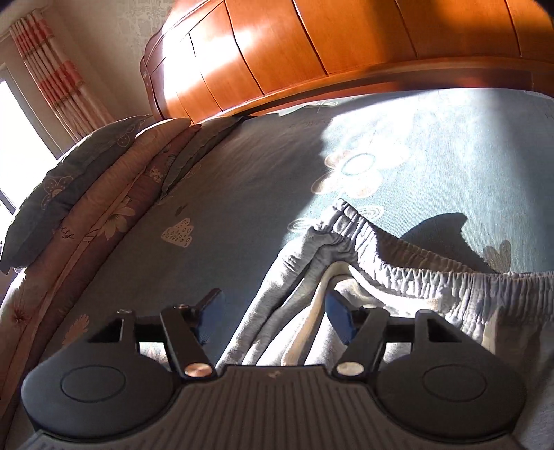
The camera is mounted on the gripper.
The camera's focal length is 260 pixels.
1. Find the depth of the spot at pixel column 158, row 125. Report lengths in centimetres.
Approximately 80.6 centimetres
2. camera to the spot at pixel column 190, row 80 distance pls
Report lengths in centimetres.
Approximately 94.7 centimetres
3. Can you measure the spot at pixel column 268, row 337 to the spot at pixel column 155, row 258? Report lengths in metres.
Approximately 0.356 metres
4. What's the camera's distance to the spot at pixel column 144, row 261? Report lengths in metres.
Approximately 0.517 metres
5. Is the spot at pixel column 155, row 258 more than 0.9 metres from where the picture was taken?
No
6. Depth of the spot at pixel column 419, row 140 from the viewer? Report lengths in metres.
Approximately 0.342 metres
